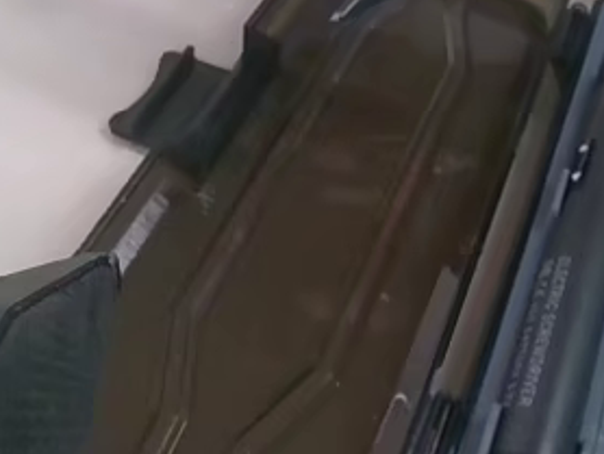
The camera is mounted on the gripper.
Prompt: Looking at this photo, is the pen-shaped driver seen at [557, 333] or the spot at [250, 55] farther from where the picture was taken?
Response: The more distant is the spot at [250, 55].

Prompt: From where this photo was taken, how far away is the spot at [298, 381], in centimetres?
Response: 17.9 centimetres or so.

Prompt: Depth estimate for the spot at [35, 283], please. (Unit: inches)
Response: Depth: 3.3 inches.

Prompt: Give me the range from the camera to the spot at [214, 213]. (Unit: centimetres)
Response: Looks like 19.7 centimetres.

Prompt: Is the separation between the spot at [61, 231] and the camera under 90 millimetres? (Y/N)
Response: N.

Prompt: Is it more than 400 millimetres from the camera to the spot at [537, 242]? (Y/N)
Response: N.

